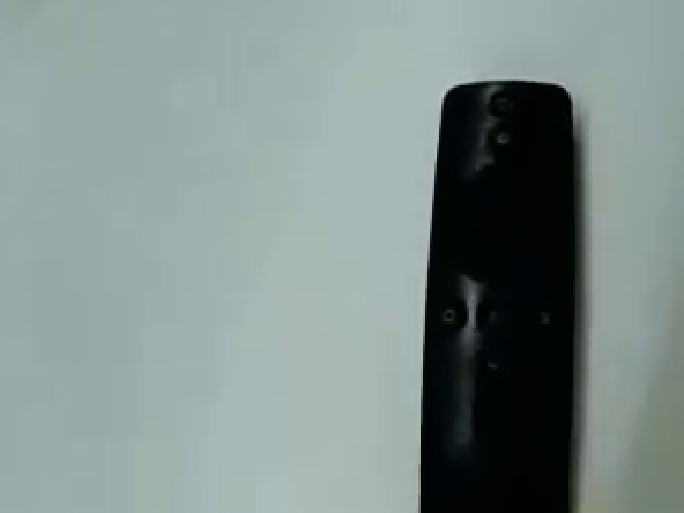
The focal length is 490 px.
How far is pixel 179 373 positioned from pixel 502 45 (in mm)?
156

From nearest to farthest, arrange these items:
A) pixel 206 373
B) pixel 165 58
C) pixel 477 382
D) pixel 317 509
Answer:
pixel 477 382 → pixel 317 509 → pixel 206 373 → pixel 165 58

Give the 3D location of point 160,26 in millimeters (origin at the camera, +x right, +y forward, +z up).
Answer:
(-99, 216, 112)

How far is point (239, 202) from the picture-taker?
16.9 centimetres

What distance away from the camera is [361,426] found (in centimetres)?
13.6

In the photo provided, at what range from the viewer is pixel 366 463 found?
13.3cm

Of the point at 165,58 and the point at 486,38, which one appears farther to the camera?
the point at 165,58

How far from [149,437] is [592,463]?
0.494 feet

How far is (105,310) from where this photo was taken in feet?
0.601

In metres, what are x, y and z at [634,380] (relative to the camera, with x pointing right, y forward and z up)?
(0.077, 0.111, -0.034)

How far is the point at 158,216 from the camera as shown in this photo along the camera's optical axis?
0.597ft

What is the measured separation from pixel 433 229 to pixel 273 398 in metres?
0.073

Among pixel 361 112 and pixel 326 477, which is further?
pixel 361 112

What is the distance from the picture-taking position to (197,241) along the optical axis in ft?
0.563

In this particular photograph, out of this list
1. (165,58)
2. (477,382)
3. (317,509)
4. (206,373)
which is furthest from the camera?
(165,58)

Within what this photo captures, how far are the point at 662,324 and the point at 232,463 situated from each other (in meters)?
0.139

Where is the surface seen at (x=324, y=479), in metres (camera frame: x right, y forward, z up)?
(-0.008, 0.137, -0.065)

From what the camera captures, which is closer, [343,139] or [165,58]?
[343,139]

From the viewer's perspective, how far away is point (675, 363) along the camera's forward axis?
108 millimetres

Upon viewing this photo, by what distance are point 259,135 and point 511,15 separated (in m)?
0.098

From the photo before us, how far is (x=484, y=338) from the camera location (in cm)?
10.7

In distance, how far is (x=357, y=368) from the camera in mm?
140

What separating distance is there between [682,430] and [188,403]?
0.513 ft
